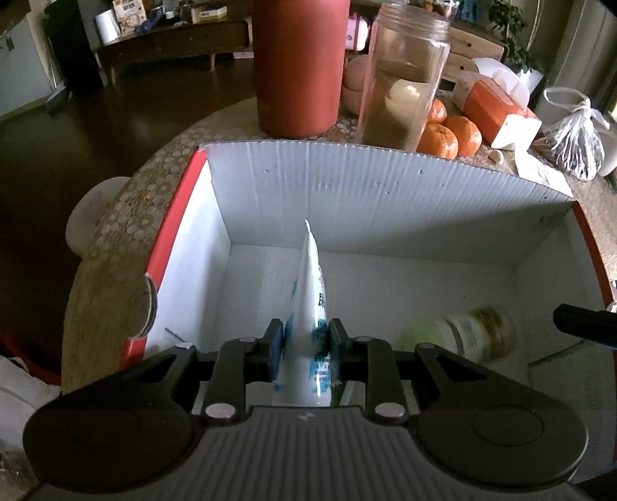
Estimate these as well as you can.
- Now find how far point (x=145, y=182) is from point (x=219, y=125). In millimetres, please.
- About 123mm apart.
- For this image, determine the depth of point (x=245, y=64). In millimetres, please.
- About 1460mm.
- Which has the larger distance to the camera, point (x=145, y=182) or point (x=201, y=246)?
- Point (x=145, y=182).
